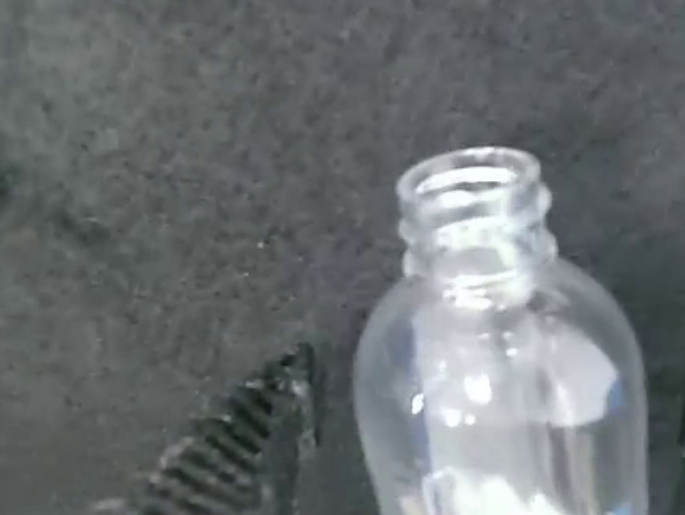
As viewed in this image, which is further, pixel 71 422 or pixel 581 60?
pixel 71 422

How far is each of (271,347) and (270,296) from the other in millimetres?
10

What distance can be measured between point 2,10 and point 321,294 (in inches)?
2.45

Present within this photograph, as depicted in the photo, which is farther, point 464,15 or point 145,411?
point 145,411

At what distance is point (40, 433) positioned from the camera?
139mm

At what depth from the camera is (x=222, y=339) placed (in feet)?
0.420

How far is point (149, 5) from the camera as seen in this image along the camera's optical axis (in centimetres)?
10.5

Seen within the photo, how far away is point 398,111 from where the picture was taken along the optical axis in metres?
0.110

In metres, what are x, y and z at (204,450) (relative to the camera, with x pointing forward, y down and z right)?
(0.104, 0.027, -0.019)

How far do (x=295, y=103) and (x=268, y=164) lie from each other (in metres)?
0.011

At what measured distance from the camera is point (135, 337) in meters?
0.129

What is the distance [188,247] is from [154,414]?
0.114 feet

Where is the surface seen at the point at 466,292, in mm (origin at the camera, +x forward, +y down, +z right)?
(107, 5, 18)

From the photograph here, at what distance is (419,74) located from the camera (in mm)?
107

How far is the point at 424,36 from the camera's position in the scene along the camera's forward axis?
105 mm

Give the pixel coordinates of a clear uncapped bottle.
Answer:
(501, 424)

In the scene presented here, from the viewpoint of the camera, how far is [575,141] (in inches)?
4.34
